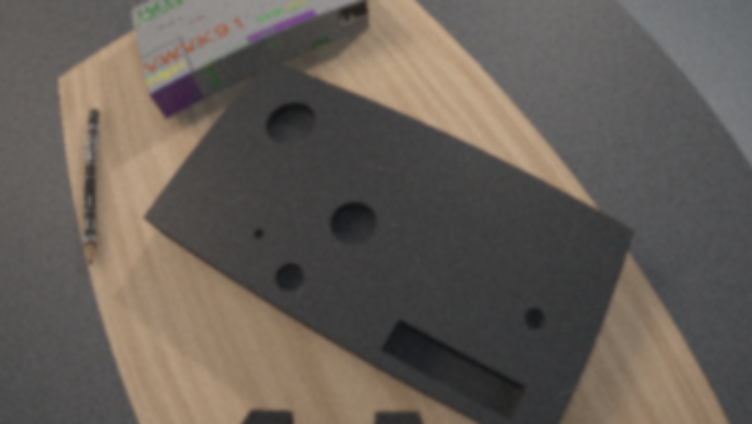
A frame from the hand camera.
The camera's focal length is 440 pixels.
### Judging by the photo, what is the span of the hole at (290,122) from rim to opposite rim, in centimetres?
about 2.3cm

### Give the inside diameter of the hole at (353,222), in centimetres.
about 1.9cm

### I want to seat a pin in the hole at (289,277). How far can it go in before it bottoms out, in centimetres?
about 0.5cm

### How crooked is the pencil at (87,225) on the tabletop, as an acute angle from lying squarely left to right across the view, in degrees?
about 73 deg

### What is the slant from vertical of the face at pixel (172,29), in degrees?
about 90 deg

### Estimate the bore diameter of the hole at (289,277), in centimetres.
about 1.2cm

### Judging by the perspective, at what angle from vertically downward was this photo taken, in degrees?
about 25 deg

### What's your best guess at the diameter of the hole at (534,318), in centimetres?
about 0.8cm

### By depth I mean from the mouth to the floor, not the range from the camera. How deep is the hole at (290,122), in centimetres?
about 0.6cm

